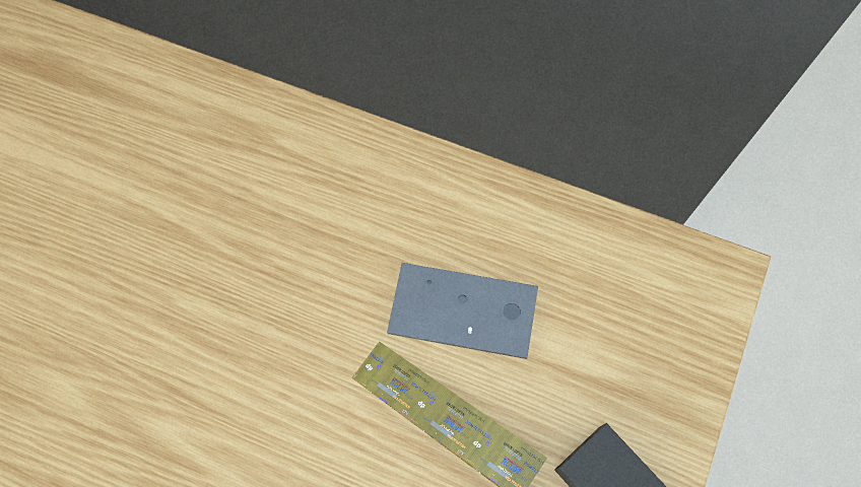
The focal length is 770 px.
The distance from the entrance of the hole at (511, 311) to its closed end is 0.4 centimetres.
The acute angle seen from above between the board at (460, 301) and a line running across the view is 11°.
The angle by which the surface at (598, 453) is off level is 0°.
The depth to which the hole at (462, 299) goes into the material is 0.4 centimetres.
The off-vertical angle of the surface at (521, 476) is 81°.
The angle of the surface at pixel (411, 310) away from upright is 90°.
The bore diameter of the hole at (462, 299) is 1.0 centimetres.
